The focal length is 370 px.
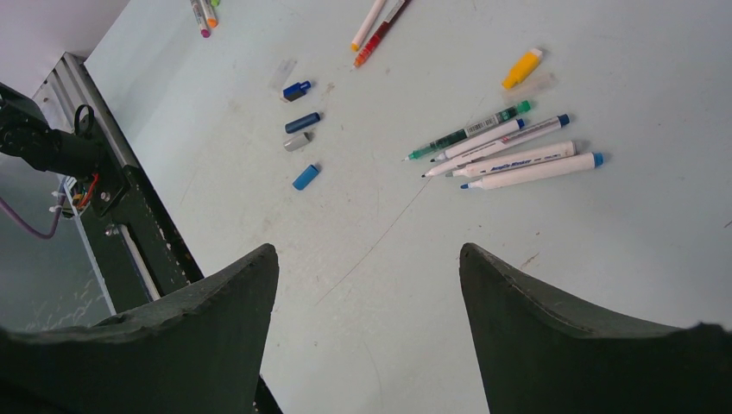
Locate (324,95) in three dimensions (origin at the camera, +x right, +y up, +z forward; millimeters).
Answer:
(-52, 130, 429)

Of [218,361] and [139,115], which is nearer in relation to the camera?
[218,361]

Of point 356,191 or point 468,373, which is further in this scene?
point 356,191

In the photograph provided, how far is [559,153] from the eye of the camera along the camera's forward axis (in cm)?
30.2

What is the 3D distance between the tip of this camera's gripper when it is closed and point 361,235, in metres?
0.22

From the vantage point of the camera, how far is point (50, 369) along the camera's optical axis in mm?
48

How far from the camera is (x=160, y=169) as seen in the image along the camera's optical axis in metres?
0.53

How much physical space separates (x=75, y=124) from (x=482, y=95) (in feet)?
2.08

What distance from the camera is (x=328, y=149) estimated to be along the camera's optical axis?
16.15 inches

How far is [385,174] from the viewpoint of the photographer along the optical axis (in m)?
0.37

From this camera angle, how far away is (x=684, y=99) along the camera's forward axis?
11.09 inches

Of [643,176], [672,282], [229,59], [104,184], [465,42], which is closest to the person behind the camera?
[672,282]

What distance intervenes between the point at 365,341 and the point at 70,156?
0.50 m

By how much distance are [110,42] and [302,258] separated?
600 mm

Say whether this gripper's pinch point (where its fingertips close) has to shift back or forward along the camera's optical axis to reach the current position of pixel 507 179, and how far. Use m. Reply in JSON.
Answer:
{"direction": "forward", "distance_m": 0.166}

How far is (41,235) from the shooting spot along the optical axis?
0.60 meters

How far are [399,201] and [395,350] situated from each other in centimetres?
13.7

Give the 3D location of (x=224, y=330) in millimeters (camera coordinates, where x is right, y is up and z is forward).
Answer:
(-38, -32, 97)

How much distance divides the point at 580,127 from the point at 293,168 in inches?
11.39

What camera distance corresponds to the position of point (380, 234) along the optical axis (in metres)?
0.36

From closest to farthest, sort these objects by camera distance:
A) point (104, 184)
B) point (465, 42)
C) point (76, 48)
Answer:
1. point (465, 42)
2. point (104, 184)
3. point (76, 48)

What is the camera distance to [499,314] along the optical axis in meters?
0.10

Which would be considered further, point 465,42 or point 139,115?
point 139,115

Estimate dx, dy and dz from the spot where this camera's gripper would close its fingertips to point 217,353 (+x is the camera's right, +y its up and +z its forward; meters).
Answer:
(-0.037, -0.019, -0.057)

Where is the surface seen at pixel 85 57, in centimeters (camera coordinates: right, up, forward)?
(-58.1, 30.8, 75.3)

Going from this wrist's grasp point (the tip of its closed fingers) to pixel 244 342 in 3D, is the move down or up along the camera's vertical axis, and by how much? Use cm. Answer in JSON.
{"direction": "down", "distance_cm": 2.3}

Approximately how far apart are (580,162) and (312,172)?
0.840ft
